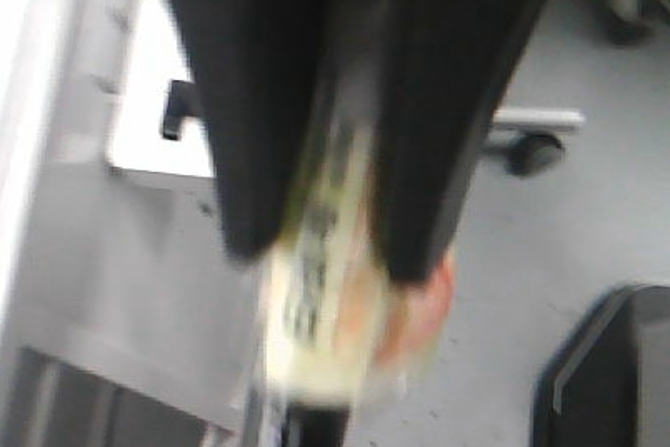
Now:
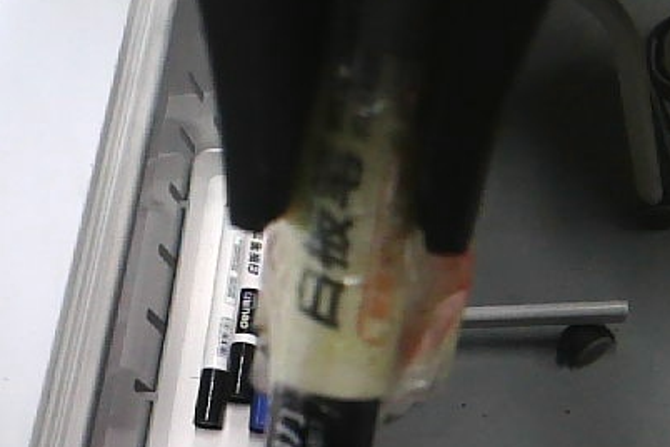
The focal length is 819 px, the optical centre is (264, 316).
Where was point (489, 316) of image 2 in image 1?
hidden
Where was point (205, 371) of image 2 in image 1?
[172, 83]
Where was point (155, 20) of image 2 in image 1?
out of view
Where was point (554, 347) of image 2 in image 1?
[503, 155]
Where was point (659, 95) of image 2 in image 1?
out of view
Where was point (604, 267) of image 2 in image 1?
[567, 81]
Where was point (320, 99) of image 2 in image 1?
moved
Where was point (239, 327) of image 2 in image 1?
hidden
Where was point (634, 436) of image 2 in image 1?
[567, 245]
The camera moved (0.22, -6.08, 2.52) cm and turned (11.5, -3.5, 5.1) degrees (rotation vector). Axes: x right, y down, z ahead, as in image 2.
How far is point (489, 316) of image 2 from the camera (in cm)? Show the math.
Match in image 1: hidden, so can't triangulate
Estimated depth ≈ 103.1 cm
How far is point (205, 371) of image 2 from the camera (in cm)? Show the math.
Match in image 1: (172, 83)
Lens distortion: small
Corrected for the turn = (172, 83) rotated by (-11.5, 3.5, -5.1) degrees = (212, 260)
Shift in y = 260 - 371 = -111 px
Pixels from centre = 260 - 316 = -56 px
Depth = (focal length × move down - pixels from centre × move ahead) / shift = (819 × (-6.08) - (-56) × 2.52) / (-111) = (-4979.52 - (-141.12)) / (-111) = -4838.4 / (-111) = 43.6 cm
